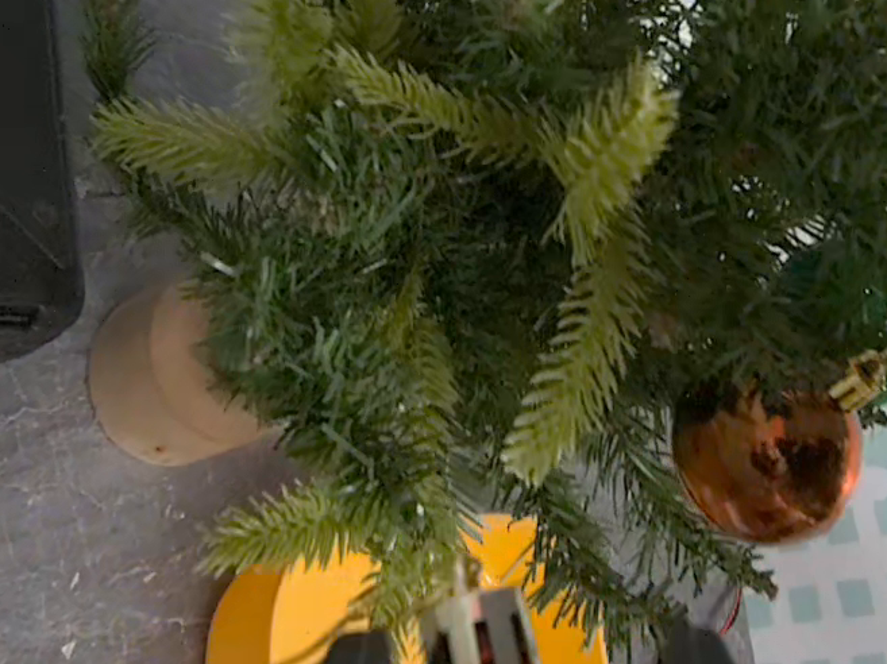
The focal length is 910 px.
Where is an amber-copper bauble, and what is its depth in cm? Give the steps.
Position in the image: (764, 455)
Edges: (677, 468), (860, 468)
Size in the image = 860 - 677 = 183 px
True size ≈ 4.3 cm
Distance from the camera = focal length × true size / size in the image = 910 × 4.3 / 183 = 21.4 cm
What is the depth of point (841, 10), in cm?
23.6
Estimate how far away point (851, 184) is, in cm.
22.5
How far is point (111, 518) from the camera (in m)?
0.389
